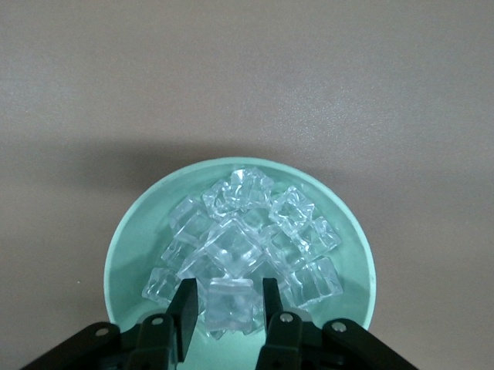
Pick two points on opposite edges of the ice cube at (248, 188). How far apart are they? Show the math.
Real span ≈ 2.2 cm
Edges: (230, 185), (270, 192)
Span in the image = sqrt((270 - 230)^2 + (192 - 185)^2) = 41 px
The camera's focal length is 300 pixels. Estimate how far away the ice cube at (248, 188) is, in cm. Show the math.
Depth = focal length * real span / span in the image = 300 * 2.2 / 41 = 16.1 cm
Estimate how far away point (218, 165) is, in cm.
13.9
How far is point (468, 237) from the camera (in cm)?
19.6
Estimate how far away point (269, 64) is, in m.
0.18
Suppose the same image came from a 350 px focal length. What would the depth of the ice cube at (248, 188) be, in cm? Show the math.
Depth = focal length * real span / span in the image = 350 * 2.2 / 41 = 18.8 cm
